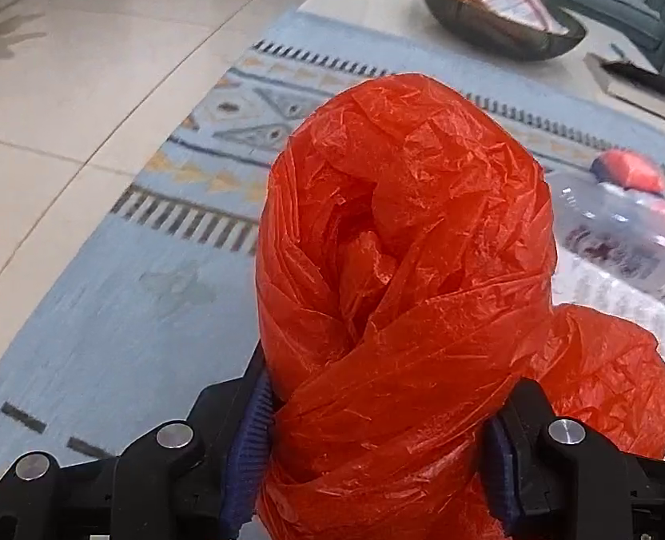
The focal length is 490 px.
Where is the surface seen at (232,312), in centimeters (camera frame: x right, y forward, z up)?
(-5.5, 26.4, -2.4)

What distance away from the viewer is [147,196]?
0.311 m

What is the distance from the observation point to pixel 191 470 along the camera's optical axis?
74mm

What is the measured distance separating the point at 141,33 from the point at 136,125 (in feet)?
1.808

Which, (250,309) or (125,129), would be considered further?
(125,129)

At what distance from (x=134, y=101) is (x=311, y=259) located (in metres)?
1.193

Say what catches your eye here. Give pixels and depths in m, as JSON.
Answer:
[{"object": "red bag", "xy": [405, 313], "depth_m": 0.084}, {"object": "rug", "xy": [117, 298], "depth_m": 0.255}]

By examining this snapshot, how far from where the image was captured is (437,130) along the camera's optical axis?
92 mm

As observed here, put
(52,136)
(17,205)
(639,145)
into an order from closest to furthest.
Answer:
1. (639,145)
2. (17,205)
3. (52,136)

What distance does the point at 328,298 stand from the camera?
97 mm

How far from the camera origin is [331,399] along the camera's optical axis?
0.088 meters

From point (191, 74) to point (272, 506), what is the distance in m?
1.327

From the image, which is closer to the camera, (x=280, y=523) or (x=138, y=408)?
(x=280, y=523)

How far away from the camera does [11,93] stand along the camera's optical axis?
1042 mm

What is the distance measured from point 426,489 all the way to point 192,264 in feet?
0.731

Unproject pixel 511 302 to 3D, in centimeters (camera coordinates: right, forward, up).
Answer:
(3.2, 8.4, -0.6)

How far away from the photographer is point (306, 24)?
555 mm

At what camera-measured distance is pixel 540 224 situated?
8.9 cm
